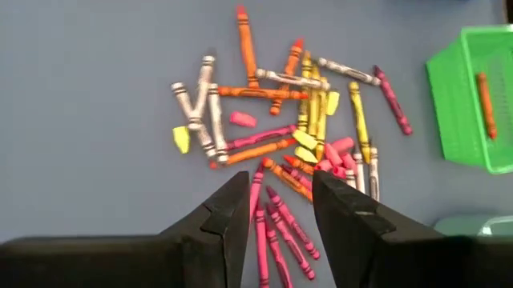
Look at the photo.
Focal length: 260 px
**Question:** Which half of the photo, right or left, would you crop off to get rid of the green basket seen at (479, 52)?
**Answer:** Right

**Question:** From the viewpoint of someone looking back toward the camera, is the pink crayon seen at (385, 86) left of the magenta crayon seen at (275, 198)?
**Answer:** Yes

**Question:** Where should a robot be, right or left of the green basket seen at (479, 52), to push it away from the side edge of the picture it's nearest?
**Answer:** Right

**Question:** Compared with the spot now at the image centre, does the pink crayon seen at (385, 86) slip out of the picture earlier or later when the camera turns right?
**Answer:** Later

